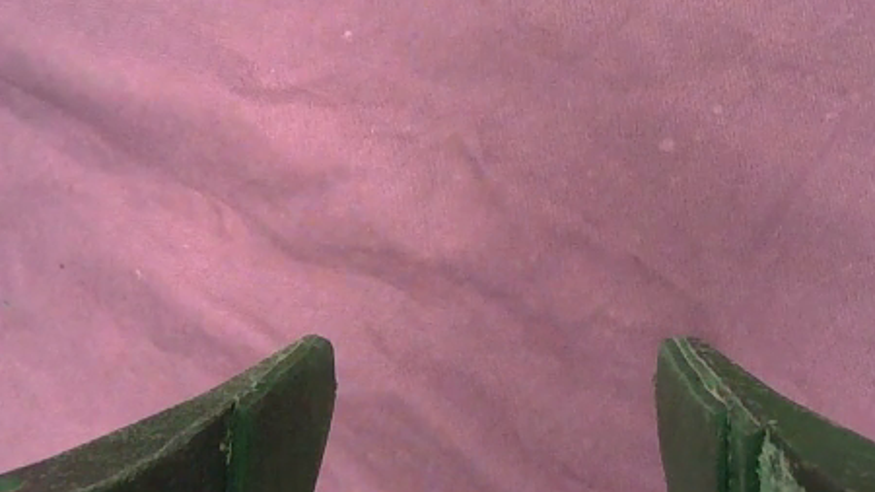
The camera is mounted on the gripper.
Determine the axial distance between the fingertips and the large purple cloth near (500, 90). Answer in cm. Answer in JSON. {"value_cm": 9.3}
